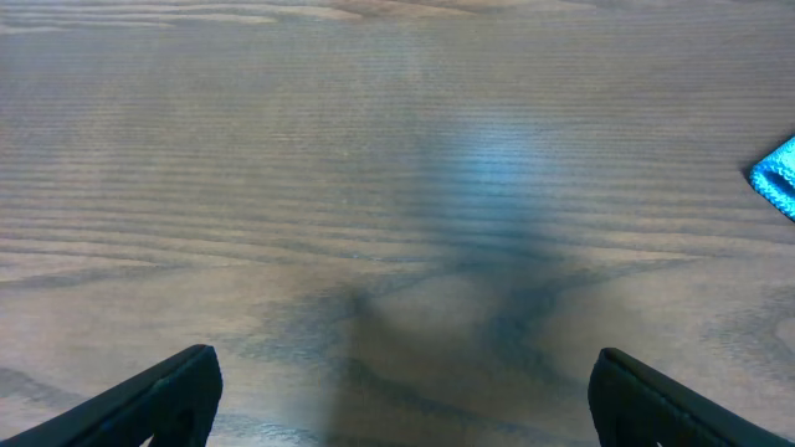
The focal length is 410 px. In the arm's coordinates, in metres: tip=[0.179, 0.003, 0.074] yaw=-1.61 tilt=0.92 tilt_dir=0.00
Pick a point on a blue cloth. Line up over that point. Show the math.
Blue cloth: pixel (774, 171)
Going straight down, the gripper lands at: (405, 391)
Offset right in the image ~ 0.187 m
Offset up in the image ~ 0.103 m
Image right, in the arm's axes = (cos(yaw), sin(yaw)) = (cos(-1.61), sin(-1.61)) = (-0.039, -0.999)
Image up, in the arm's axes = (-sin(yaw), cos(yaw)) = (0.999, -0.039)
Move = offset right * image right + offset up * image up = 0.187 * (-0.039, -0.999) + 0.103 * (0.999, -0.039) = (0.096, -0.191) m
Goal = tip + move = (0.179, 0.003) + (0.096, -0.191) = (0.275, -0.188) m
Length of the move = sqrt(0.096**2 + (-0.191)**2) = 0.214 m
Lined up before the move (within 0.02 m)? 0.214 >= 0.02, so no
